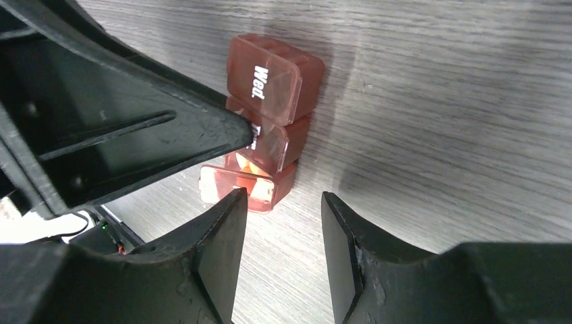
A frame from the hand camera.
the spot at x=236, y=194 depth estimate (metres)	0.136
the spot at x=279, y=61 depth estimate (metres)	0.114
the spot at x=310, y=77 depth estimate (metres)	0.120
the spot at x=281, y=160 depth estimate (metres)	0.140
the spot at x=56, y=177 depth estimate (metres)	0.107
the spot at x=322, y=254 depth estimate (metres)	0.185
